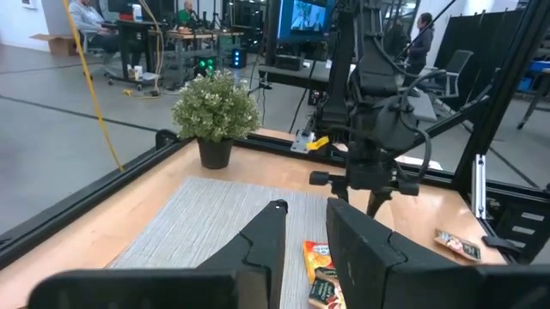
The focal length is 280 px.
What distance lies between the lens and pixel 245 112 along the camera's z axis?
60.7cm

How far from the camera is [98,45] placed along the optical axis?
4042mm

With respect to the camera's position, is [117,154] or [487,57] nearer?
[117,154]

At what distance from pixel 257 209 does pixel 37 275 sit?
334 millimetres

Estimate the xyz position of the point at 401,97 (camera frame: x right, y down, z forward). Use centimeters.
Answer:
(17.9, -8.6, 39.9)

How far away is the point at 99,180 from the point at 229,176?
5.974ft

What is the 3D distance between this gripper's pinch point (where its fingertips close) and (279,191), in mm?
504

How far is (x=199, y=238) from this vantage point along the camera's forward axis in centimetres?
45.3

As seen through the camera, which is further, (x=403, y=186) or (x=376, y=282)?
(x=403, y=186)

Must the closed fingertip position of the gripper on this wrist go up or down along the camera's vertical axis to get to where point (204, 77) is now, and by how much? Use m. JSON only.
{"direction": "up", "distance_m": 0.188}

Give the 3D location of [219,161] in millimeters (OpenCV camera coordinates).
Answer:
(-137, 11, 659)

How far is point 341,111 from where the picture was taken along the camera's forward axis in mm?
700

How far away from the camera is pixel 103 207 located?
49.3 centimetres

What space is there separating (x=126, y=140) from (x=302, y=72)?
2.128 metres

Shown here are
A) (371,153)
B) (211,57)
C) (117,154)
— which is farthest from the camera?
(211,57)

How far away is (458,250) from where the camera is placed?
0.488m

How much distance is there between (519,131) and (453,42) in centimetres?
163.8

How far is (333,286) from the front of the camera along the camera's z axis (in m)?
0.387

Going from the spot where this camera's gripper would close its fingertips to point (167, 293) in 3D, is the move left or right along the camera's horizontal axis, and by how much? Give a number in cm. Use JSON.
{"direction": "left", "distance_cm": 2.5}

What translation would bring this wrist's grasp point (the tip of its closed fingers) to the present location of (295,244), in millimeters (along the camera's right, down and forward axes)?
(20, 127, 357)

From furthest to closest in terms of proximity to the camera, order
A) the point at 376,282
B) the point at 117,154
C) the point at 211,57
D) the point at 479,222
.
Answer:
the point at 211,57 → the point at 117,154 → the point at 479,222 → the point at 376,282

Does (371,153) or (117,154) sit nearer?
(371,153)

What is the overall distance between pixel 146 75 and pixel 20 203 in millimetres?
2891

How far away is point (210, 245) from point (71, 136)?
2.851 meters

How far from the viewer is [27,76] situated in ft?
13.295

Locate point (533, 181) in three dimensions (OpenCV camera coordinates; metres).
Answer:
(2.451, 0.232, 2.637)

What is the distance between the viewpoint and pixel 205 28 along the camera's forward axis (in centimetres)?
466.7
